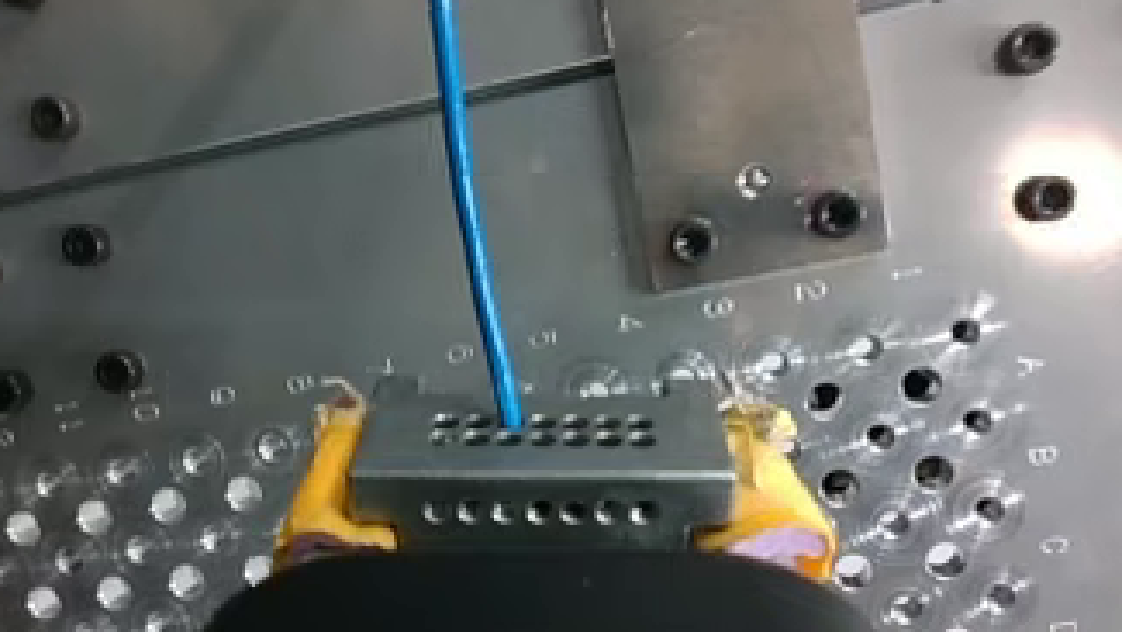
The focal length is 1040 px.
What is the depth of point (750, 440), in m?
0.125
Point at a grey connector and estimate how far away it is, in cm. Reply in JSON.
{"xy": [536, 464], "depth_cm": 11.3}
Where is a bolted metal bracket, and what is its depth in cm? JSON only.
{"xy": [733, 112], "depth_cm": 22.4}
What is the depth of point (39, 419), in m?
0.262
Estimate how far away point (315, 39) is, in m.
0.238
